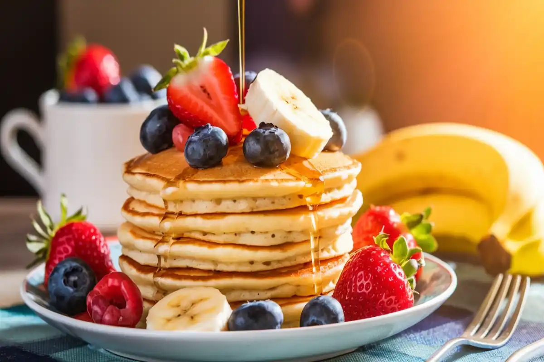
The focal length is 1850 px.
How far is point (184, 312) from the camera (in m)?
0.606
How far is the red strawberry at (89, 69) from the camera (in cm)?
88.7
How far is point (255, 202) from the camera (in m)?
0.626
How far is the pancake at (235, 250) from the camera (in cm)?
62.5
